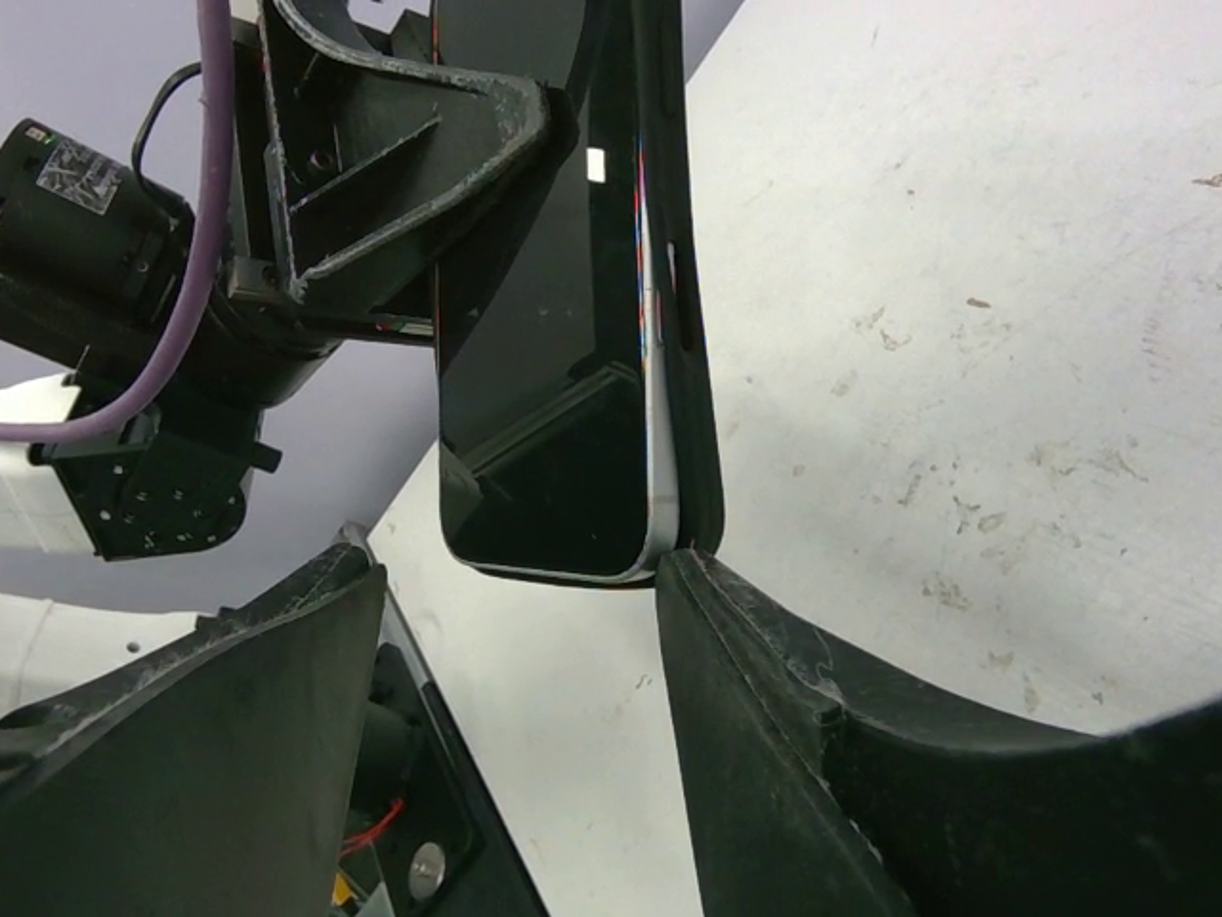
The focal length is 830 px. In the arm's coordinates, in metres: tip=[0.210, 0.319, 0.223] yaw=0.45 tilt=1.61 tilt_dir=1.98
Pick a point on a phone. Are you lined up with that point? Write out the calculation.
Phone: pixel (558, 457)
Going straight down, the gripper lands at: (580, 595)
Error right in the image ≈ 0.006 m (measured in the arm's xy plane; from this camera angle, the point appears left of the landing spot)
Error up in the image ≈ 0.024 m
Image right, in the arm's axes = (cos(yaw), sin(yaw)) = (cos(0.45), sin(0.45)) = (0.900, 0.435)
Image up, in the arm's axes = (-sin(yaw), cos(yaw)) = (-0.435, 0.900)
Move = error right × image right + error up × image up = 0.006 × (0.900, 0.435) + 0.024 × (-0.435, 0.900) = (-0.005, 0.024) m
Target = tip + move = (0.210, 0.319) + (-0.005, 0.024) = (0.205, 0.343) m
Distance to move = √((-0.005)² + 0.024²) = 0.025 m
Lined up (within 0.02 m)? 0.025 ≥ 0.02, so no
